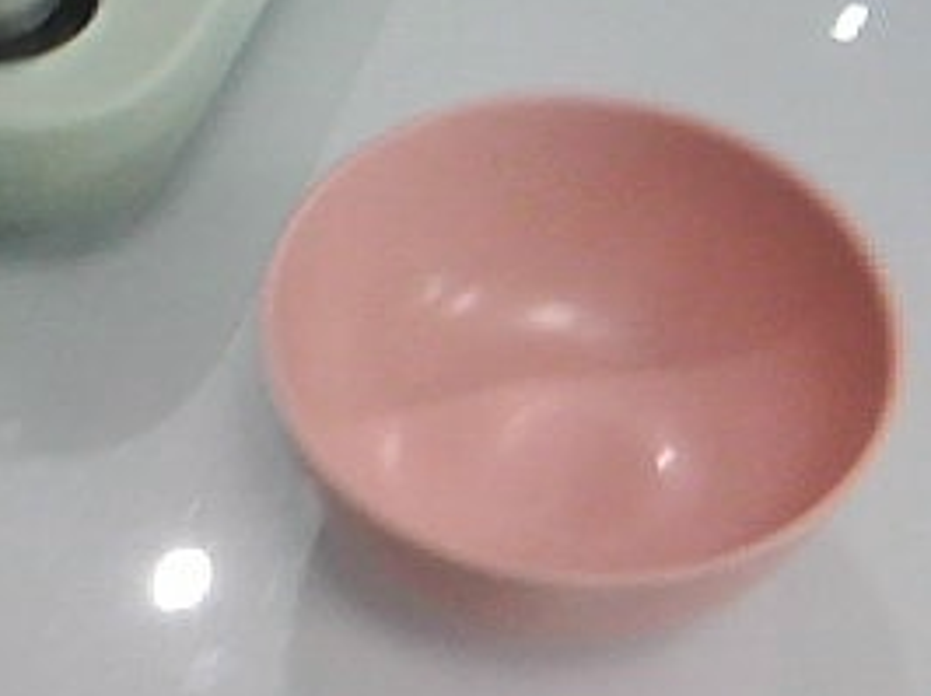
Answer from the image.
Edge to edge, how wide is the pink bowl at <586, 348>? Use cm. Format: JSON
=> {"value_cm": 13.1}
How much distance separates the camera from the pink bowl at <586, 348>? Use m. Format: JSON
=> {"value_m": 0.404}
